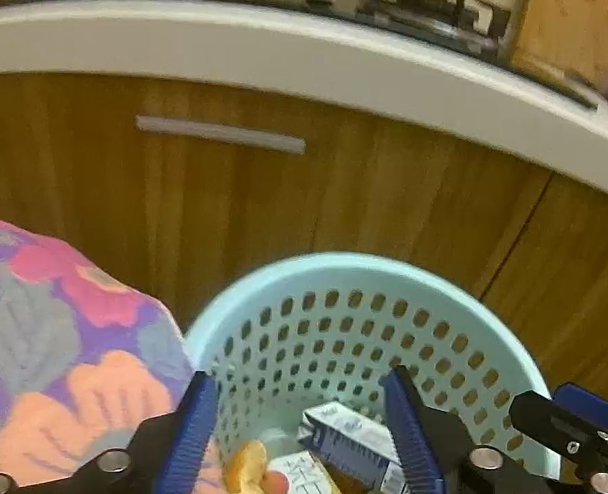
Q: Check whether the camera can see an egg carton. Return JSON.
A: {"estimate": false}
Q: Looking at this photo, is the white counter at (165, 36) farther from the camera than the spot at pixel (546, 422)? Return JSON.
A: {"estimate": true}
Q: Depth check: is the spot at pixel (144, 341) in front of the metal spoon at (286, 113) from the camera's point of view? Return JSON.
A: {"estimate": null}
